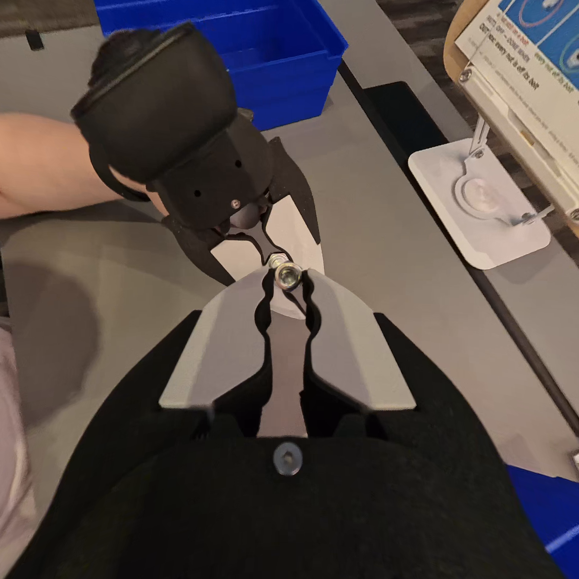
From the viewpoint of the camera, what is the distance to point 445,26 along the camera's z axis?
72.05 inches

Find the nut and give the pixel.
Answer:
(277, 259)

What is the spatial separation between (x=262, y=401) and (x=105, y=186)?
274 mm

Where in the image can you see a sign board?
[517,62]

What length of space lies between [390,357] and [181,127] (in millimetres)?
92

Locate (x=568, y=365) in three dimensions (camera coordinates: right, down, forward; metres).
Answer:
(0.382, 0.104, 0.332)

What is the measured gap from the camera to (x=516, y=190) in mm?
410

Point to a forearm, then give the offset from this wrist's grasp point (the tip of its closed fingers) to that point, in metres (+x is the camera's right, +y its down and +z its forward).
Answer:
[47, 162], offset (-0.221, -0.106, 0.080)

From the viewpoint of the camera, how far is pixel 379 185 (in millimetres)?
392

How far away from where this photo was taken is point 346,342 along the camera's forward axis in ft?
0.265

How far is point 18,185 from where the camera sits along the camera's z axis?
0.779 feet

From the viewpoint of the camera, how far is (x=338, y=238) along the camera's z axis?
357 mm

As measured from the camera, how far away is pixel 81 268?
30.8 centimetres

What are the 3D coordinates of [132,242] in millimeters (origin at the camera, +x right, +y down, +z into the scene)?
(-210, -63, 324)

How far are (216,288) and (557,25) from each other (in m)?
0.428

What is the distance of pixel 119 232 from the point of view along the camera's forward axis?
12.82 inches

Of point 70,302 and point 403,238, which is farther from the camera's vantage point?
point 403,238

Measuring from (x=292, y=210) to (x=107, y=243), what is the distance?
0.290 meters

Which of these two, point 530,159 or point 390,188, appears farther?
point 390,188

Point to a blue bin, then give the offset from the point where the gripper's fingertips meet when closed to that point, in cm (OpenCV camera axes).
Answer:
(275,62), offset (-1.6, -27.2, 15.9)
